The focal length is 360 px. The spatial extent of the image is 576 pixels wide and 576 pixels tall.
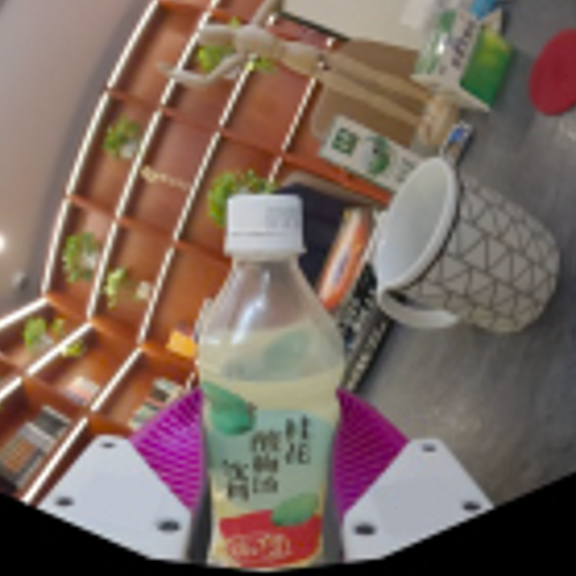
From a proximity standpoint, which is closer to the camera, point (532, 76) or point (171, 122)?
point (532, 76)

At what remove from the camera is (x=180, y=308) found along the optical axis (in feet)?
8.471

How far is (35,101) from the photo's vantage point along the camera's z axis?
5.176ft

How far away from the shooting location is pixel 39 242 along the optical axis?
2.245 m

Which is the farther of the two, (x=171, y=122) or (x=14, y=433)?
(x=171, y=122)

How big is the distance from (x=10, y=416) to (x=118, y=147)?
184.1 centimetres

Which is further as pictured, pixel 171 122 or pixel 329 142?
pixel 171 122

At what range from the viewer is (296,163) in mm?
2250

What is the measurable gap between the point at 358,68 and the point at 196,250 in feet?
6.892

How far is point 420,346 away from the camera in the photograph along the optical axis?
0.985 ft

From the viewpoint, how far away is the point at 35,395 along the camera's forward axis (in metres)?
1.589

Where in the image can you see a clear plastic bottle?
[267, 362]

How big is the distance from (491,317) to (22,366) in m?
2.211

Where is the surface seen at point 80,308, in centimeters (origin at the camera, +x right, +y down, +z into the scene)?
(-157.1, 20.0, 244.8)

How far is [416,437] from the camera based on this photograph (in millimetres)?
248

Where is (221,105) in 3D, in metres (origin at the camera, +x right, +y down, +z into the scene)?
(-0.436, -1.208, 2.170)

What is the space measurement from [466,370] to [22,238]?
8.957ft

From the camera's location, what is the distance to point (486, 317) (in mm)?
182
